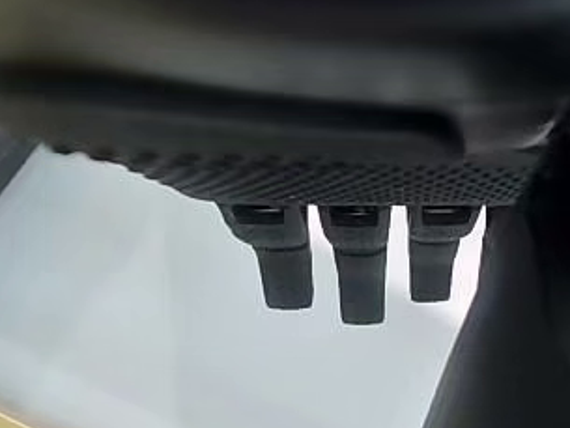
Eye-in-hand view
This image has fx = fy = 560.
the surface at (363, 57) camera depth - 5.3 centimetres
straight-line distance the surface at (92, 137) to the surface at (498, 427) - 5.5 centimetres
the surface at (38, 107) depth from viewpoint - 6.6 centimetres
point-to-point distance the surface at (513, 298)–the surface at (38, 107) - 5.3 centimetres
